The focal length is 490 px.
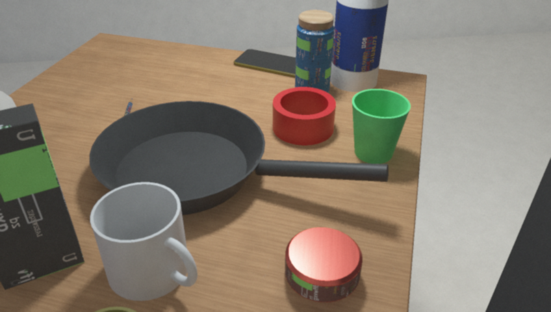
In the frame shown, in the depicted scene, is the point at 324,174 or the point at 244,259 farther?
the point at 324,174

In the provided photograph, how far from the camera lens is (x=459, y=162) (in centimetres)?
218.3

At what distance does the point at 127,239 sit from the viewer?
22.86 inches

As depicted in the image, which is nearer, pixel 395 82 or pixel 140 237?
pixel 140 237

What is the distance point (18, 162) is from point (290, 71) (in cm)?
57.4

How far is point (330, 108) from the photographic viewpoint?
2.489ft

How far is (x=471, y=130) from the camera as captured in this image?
238.5 cm

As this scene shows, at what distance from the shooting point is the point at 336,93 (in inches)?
35.20

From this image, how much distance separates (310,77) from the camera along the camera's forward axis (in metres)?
0.836

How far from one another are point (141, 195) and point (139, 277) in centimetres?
9.5

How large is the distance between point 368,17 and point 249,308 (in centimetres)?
52.2

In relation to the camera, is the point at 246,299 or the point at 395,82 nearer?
the point at 246,299

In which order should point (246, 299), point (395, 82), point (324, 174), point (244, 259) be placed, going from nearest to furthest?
point (246, 299) < point (244, 259) < point (324, 174) < point (395, 82)

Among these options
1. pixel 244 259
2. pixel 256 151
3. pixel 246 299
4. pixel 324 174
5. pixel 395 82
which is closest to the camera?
pixel 246 299

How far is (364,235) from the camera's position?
1.993ft

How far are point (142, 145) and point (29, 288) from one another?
0.275m

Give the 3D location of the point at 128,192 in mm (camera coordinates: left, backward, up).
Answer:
(164, -546, -40)

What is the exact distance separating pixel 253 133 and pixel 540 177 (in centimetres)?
180.9

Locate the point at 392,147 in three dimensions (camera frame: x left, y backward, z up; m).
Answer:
(-0.170, -0.712, 0.012)

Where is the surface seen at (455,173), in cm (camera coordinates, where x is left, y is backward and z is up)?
(-77.4, -211.6, -7.7)

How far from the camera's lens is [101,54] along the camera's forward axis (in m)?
1.020

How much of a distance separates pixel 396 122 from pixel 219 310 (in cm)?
34.3

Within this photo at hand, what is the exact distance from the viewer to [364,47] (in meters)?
0.847
